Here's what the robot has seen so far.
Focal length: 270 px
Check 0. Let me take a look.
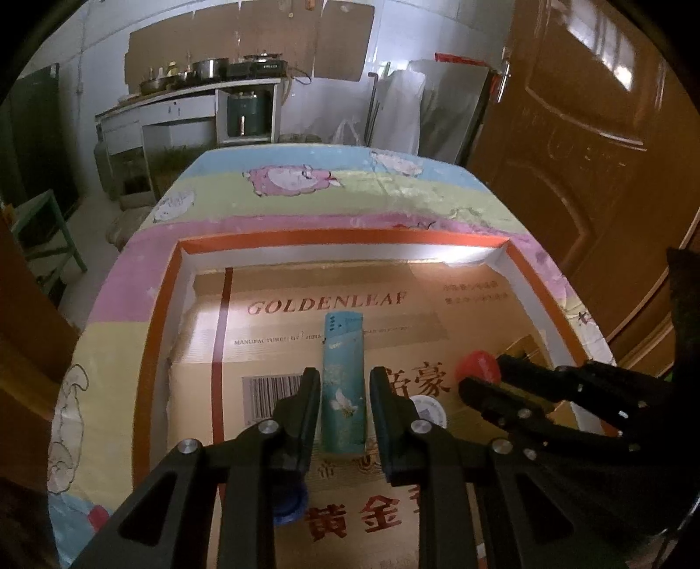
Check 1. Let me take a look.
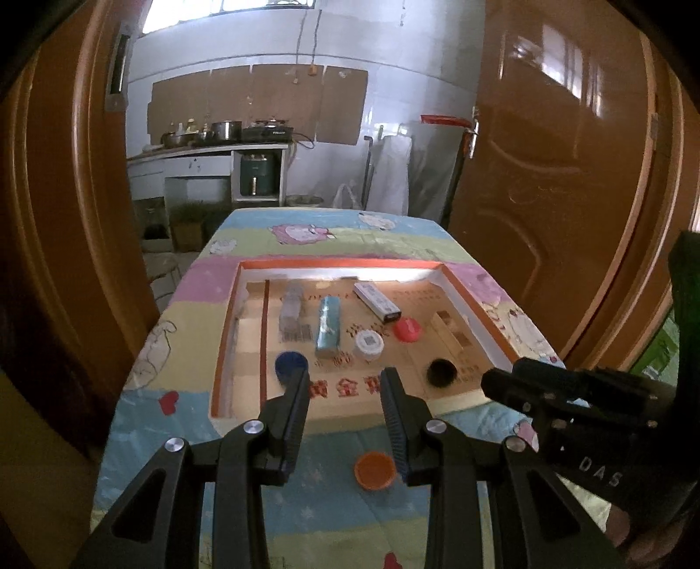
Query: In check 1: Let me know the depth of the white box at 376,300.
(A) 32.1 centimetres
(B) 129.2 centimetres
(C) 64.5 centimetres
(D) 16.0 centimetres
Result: (A)
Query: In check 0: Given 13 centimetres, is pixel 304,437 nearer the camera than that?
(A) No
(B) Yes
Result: (B)
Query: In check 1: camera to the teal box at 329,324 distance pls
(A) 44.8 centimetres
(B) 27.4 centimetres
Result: (B)
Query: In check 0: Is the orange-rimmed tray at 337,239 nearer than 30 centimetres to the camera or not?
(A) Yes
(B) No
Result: (A)
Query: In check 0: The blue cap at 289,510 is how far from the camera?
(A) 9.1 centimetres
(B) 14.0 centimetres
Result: (A)
